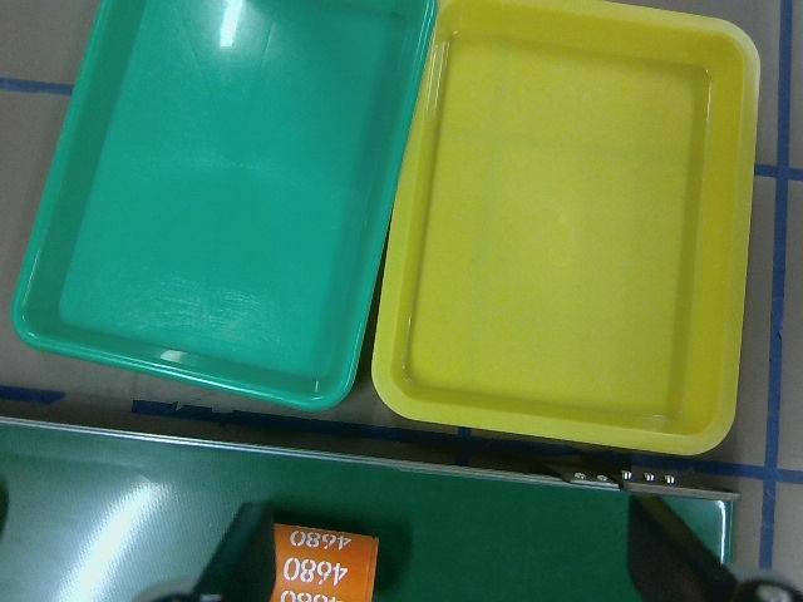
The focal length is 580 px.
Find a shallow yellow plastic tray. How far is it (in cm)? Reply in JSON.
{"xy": [567, 266], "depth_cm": 44.8}
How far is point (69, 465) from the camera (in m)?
0.36
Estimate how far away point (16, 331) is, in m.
0.41
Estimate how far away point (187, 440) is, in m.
0.37
